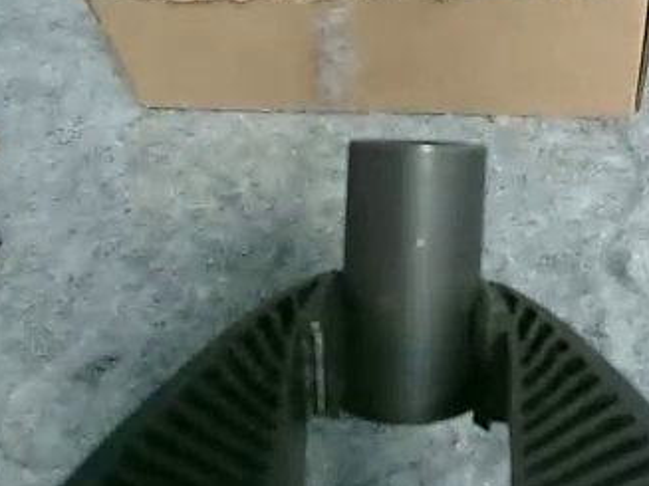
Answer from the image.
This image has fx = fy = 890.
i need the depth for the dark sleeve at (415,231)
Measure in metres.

0.106m

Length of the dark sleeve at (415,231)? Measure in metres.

0.034m

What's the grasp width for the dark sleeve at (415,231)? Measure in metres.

0.017m

